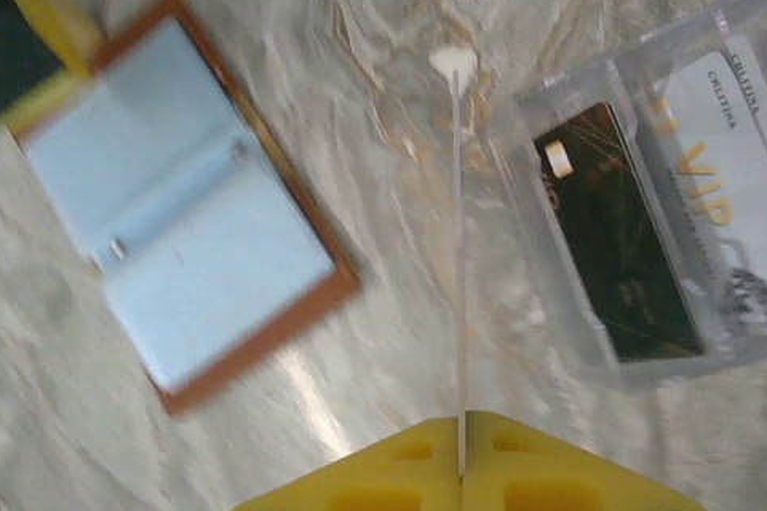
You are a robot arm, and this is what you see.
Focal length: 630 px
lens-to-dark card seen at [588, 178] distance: 8.1 inches.
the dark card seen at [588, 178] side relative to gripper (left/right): Right.
